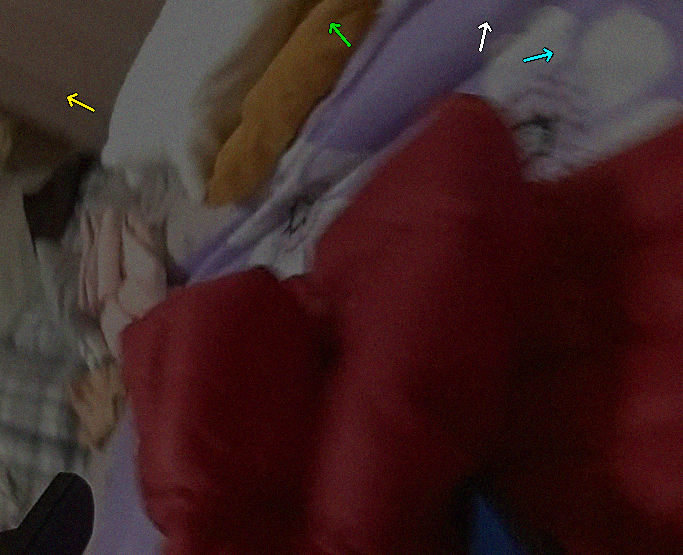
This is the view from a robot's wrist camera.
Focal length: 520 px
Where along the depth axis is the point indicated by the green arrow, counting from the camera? About 41.8cm
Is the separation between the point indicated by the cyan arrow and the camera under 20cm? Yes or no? No
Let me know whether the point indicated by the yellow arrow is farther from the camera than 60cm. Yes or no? Yes
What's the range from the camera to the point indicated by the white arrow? About 36.1cm
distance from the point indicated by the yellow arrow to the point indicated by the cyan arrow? About 151.8cm
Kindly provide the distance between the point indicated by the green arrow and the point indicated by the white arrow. About 13.5cm
